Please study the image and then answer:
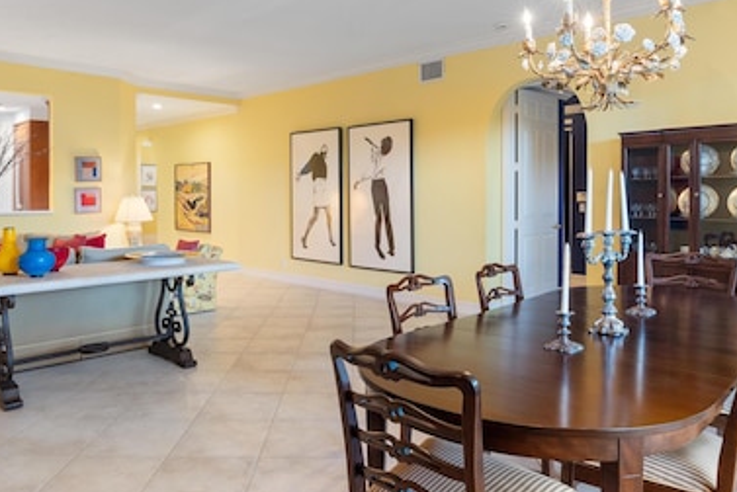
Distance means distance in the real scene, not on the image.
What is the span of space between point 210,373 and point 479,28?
3.71 metres

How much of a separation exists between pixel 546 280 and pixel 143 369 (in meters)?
4.23

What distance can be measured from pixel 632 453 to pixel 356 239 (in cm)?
555

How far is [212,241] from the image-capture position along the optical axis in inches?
362

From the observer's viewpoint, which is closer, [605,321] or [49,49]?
[605,321]

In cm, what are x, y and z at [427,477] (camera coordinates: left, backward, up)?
(-17, -169, -66)

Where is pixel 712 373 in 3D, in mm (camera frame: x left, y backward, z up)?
(-1006, -1730, -368)

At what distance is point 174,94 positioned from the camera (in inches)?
292

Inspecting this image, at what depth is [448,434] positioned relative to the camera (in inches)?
53.5

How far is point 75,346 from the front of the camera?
14.2ft

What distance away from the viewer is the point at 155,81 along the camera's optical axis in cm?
715

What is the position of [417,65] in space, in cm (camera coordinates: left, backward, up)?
(-53, -608, 199)

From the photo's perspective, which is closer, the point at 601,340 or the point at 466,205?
the point at 601,340

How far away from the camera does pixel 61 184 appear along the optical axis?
6.28 meters

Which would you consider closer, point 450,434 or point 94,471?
point 450,434

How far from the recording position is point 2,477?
2.60 m

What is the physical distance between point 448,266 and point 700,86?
2825mm

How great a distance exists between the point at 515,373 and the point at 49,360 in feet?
12.0

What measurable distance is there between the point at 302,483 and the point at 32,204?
723 cm

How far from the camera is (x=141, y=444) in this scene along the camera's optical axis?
2.95m

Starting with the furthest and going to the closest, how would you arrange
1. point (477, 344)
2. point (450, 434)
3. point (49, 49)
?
point (49, 49) > point (477, 344) > point (450, 434)

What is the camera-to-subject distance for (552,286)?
256 inches

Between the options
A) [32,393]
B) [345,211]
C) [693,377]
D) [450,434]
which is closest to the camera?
[450,434]
